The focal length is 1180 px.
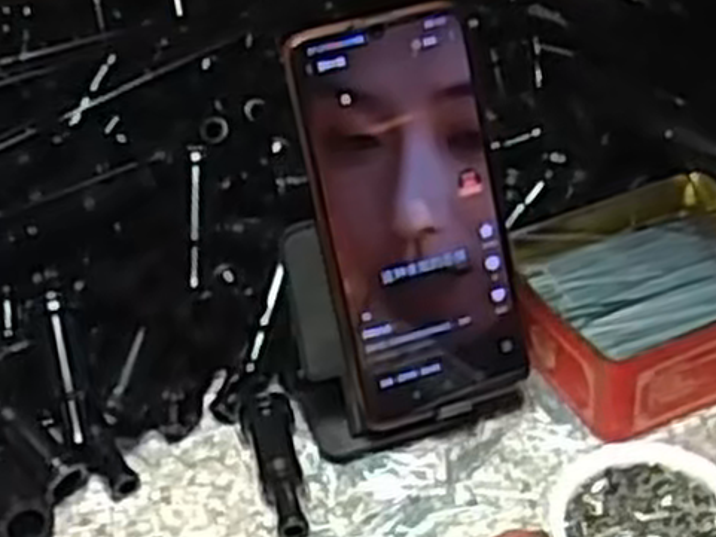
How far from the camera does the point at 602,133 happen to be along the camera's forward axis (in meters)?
0.601

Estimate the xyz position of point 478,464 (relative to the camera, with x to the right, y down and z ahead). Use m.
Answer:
(0.052, 0.085, 0.508)

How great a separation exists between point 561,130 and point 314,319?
8.25 inches

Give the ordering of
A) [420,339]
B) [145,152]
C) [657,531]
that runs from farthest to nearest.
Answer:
[145,152] → [420,339] → [657,531]

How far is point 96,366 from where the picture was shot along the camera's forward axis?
0.530 m

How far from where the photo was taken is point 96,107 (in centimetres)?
61.1

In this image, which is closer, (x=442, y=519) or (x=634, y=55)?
(x=442, y=519)

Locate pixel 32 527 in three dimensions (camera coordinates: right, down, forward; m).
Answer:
(-0.135, 0.107, 0.489)

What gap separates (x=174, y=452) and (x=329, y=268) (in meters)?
0.117

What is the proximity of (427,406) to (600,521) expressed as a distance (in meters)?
0.089

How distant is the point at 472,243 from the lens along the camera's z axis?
0.497 meters

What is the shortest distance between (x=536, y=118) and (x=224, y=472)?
0.273 m

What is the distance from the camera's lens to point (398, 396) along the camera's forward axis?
50.2 centimetres

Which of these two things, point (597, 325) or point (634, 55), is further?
point (634, 55)

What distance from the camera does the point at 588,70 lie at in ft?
2.113

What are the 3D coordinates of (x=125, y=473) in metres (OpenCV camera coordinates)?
(-0.100, 0.088, 0.507)

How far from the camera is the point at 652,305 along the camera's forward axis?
536mm

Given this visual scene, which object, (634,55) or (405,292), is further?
(634,55)

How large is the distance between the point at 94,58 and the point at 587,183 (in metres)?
0.262

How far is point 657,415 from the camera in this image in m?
0.505

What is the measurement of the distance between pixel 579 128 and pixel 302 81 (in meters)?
0.208

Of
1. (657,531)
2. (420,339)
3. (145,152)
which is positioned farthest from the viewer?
(145,152)

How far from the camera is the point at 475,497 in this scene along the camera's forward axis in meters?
0.492
